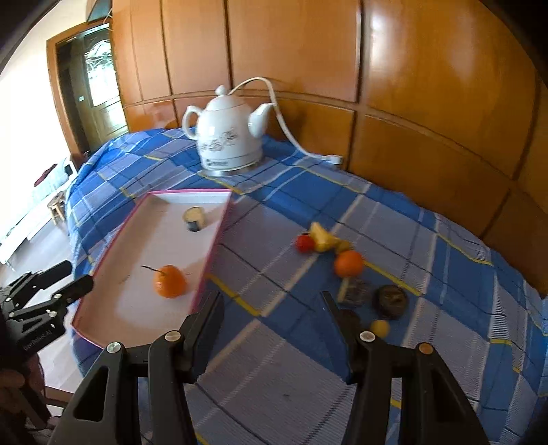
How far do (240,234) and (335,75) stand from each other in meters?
0.387

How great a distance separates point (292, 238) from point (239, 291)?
0.378ft

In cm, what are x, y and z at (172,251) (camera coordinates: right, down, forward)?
(-15.1, 1.9, 30.0)

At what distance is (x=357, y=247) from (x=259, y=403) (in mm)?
252

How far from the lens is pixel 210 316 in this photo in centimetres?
9.4

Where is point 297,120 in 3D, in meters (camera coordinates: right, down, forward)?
(0.070, -0.299, 0.469)

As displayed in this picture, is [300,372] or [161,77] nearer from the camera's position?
[300,372]

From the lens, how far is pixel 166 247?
305 millimetres

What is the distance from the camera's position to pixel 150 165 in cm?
53.2

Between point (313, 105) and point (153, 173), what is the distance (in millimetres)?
433

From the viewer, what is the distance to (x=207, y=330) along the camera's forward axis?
0.281 ft

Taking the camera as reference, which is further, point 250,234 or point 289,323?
point 250,234

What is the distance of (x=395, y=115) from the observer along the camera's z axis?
12.40 inches

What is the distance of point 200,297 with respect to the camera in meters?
0.234

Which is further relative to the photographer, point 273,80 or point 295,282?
point 273,80

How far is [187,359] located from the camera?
0.065m

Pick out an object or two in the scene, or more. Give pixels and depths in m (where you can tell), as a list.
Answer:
- pink-rimmed white tray [212, 239]
- dark cut stub [194, 219]: 0.314 m
- yellow wedge [322, 236]: 0.284 m
- white ceramic kettle [228, 137]: 0.382 m

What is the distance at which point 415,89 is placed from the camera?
0.809 ft
